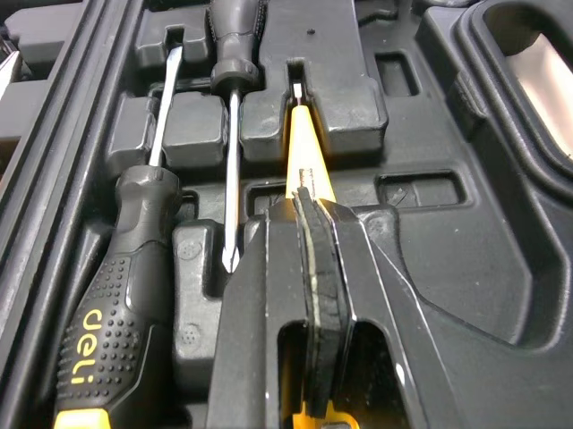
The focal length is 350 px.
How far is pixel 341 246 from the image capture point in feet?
0.22

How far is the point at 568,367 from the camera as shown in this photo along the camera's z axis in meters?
0.08

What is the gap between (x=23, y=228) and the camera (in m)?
0.10

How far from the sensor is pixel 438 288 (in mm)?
100

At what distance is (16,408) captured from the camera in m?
0.08

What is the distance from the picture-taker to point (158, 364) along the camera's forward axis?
8.4 cm

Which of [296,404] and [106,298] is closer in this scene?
[296,404]

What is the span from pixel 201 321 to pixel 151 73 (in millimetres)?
110

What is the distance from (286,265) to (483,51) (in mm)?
109

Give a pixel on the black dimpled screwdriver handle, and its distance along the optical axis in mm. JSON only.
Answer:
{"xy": [107, 314], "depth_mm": 84}

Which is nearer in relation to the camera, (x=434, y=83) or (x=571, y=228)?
(x=571, y=228)

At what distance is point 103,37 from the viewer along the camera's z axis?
0.14m

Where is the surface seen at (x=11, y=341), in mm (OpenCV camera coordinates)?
(-66, 31, 83)

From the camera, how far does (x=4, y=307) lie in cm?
8.8

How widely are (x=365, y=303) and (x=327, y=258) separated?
0.01m

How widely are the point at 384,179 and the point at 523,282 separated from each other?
51 millimetres

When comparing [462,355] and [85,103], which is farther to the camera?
[85,103]

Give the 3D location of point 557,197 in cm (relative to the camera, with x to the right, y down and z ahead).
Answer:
(7.4, -0.4, 9.4)
